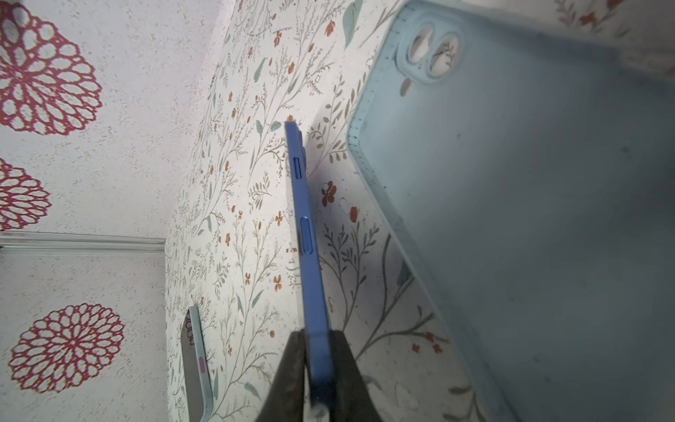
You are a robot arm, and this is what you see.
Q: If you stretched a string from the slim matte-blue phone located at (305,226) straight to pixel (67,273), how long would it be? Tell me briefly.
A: The distance is about 31.2 in.
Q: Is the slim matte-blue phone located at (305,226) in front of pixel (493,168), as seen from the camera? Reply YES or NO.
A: NO
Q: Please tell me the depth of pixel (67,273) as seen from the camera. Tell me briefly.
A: 23.0 in.
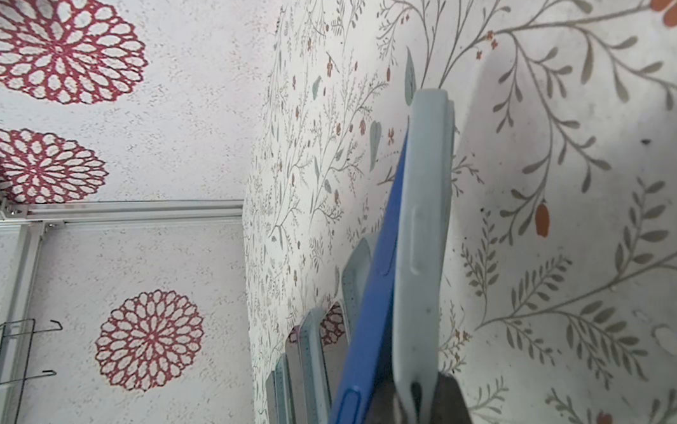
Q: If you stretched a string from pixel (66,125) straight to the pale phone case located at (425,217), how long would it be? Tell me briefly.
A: The distance is about 32.6 in.
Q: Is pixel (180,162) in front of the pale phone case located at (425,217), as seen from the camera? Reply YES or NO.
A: NO
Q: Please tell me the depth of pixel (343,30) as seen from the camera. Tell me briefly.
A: 13.5 in.
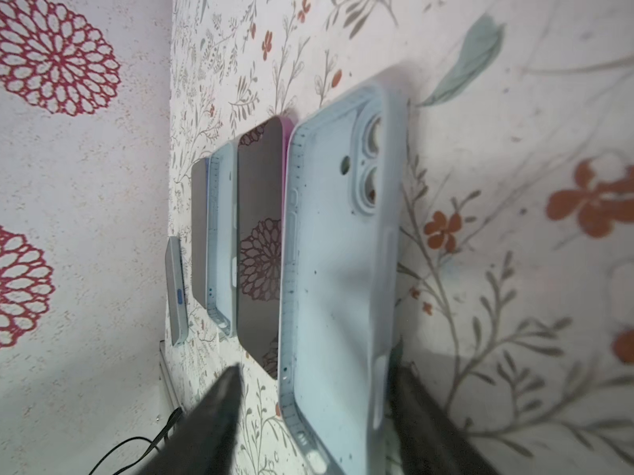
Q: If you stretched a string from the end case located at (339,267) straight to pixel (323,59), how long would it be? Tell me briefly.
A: The distance is about 3.9 in.
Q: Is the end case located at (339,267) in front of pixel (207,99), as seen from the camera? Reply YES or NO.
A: YES
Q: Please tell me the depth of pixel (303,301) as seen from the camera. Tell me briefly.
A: 5.6 in.
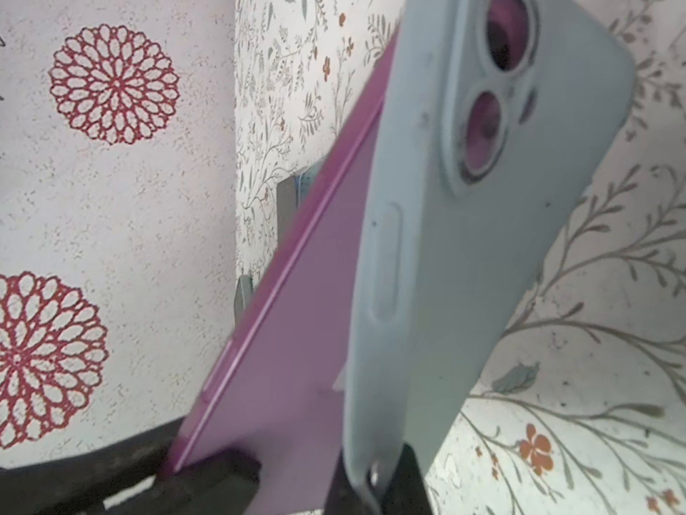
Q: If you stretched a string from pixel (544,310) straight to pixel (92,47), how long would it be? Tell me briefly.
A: The distance is about 29.9 in.
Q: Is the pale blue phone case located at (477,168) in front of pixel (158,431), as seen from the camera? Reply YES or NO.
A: YES
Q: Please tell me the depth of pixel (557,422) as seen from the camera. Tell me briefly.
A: 6.2 in.
